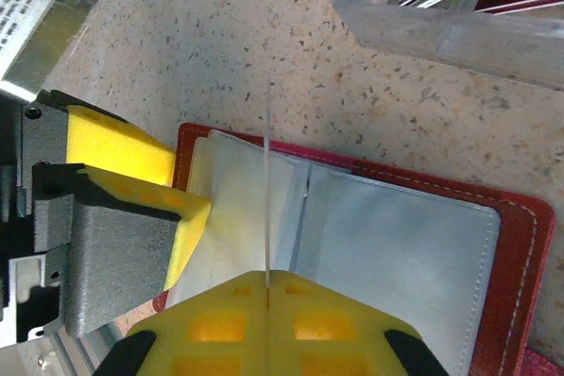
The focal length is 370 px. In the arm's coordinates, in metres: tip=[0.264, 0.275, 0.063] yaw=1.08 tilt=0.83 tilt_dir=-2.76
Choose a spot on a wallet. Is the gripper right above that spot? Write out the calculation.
Wallet: pixel (514, 224)
Going straight down, the gripper lands at: (353, 255)
Offset right in the picture ≈ 0.048 m
Offset up in the picture ≈ 0.014 m
Picture right, in the arm's axes = (cos(yaw), sin(yaw)) = (cos(1.08), sin(1.08)) = (0.471, 0.882)
Picture up, in the arm's axes = (-sin(yaw), cos(yaw)) = (-0.882, 0.471)
Move = offset right × picture right + offset up × picture up = 0.048 × (0.471, 0.882) + 0.014 × (-0.882, 0.471) = (0.010, 0.049) m
Target = tip + move = (0.264, 0.275) + (0.010, 0.049) = (0.274, 0.324) m
Length of the move = √(0.010² + 0.049²) = 0.050 m
Lined up (within 0.02 m)? 0.050 ≥ 0.02, so no
